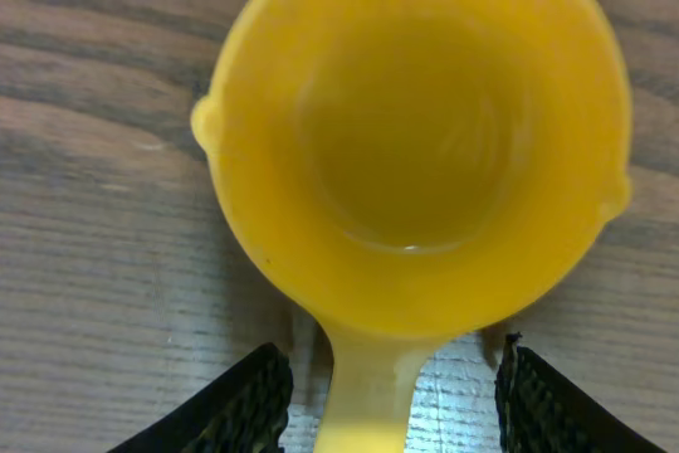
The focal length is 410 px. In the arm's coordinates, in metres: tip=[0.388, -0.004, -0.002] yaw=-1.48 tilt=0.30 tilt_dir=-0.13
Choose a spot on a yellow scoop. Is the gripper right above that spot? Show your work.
Yellow scoop: pixel (411, 123)
Spot straight below the gripper: (392, 371)
Offset right in the image ≈ 0.004 m
Offset up in the image ≈ 0.057 m
Image right, in the arm's axes = (cos(yaw), sin(yaw)) = (cos(-1.48), sin(-1.48)) = (0.091, -0.996)
Image up, in the arm's axes = (-sin(yaw), cos(yaw)) = (0.996, 0.091)
Move = offset right × image right + offset up × image up = 0.004 × (0.091, -0.996) + 0.057 × (0.996, 0.091) = (0.057, 0.001) m
Target = tip + move = (0.388, -0.004) + (0.057, 0.001) = (0.445, -0.003) m
Length of the move = √(0.057² + 0.001²) = 0.057 m
Lined up (within 0.02 m)? 0.057 ≥ 0.02, so no
